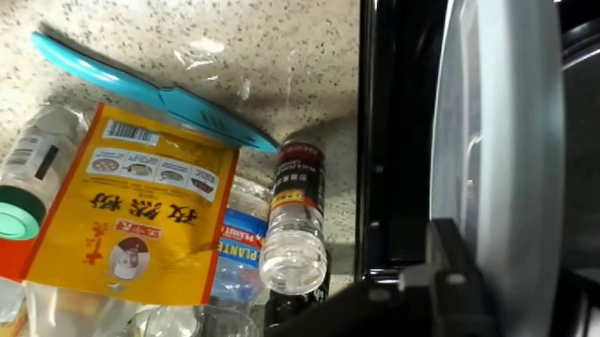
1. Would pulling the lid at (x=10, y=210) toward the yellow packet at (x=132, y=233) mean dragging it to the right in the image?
yes
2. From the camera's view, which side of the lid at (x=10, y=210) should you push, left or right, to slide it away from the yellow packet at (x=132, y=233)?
right
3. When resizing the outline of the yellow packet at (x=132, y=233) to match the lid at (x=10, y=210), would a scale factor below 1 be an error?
no
